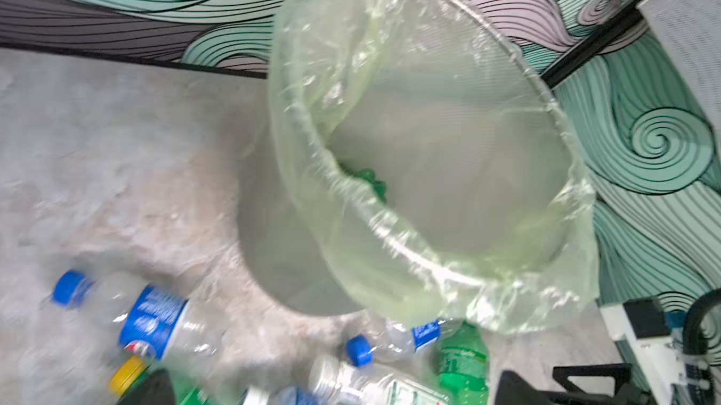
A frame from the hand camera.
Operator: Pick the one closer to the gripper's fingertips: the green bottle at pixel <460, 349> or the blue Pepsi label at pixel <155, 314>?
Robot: The blue Pepsi label.
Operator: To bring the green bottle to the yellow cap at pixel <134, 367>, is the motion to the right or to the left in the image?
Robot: Left.
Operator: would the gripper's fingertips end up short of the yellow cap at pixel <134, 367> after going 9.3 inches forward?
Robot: No.
